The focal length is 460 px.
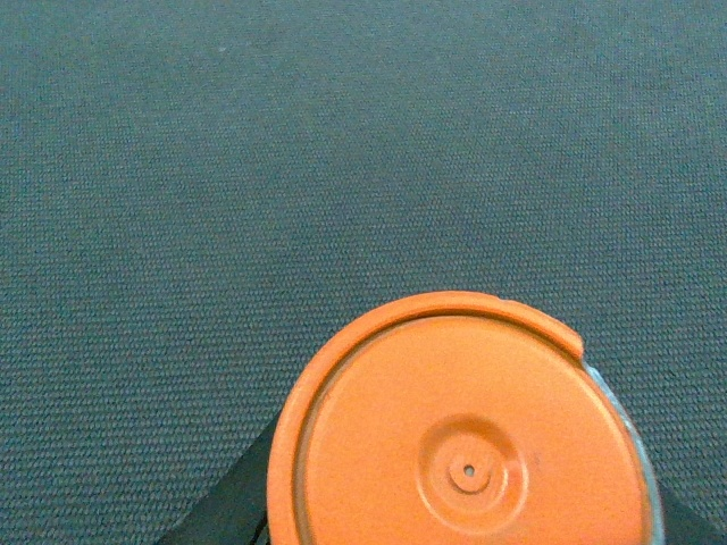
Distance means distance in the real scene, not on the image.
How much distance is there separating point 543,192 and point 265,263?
10.8cm

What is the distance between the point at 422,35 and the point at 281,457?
0.231 m

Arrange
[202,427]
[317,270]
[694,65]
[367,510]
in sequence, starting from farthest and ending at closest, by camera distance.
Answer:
[694,65] > [317,270] > [202,427] > [367,510]

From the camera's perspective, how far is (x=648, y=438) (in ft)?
0.419

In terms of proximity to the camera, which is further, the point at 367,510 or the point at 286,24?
the point at 286,24

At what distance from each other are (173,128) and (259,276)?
9.1 centimetres

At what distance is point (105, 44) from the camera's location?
23.4cm

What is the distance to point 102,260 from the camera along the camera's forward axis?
16.2cm

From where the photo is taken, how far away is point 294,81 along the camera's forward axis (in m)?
0.215

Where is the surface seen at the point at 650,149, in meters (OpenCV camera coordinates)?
(0.115, -0.056, 0.188)

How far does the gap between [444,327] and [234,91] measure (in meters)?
0.187

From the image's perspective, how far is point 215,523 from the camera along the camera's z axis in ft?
0.207

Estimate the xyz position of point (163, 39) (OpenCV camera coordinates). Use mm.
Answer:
(-109, -127, 236)

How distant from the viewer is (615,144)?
7.48 inches

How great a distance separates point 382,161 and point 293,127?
4.4 cm

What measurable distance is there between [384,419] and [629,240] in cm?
13.9

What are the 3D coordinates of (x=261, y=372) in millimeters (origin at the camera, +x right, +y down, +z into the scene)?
(-34, 28, 140)

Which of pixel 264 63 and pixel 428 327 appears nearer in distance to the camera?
pixel 428 327

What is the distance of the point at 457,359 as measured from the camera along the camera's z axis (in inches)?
2.67

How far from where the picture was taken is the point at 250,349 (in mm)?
143

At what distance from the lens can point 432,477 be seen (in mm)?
63

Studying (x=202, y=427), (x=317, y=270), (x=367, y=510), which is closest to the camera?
(x=367, y=510)
